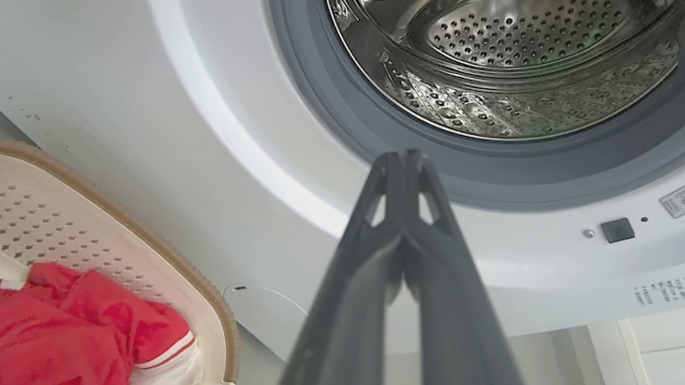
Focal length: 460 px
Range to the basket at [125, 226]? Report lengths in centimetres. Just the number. 42.2
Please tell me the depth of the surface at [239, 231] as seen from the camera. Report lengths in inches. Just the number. 19.1
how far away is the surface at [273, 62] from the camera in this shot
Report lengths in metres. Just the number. 0.363
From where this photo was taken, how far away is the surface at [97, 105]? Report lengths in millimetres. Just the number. 426
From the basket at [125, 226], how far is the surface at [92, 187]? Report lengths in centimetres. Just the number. 4.2
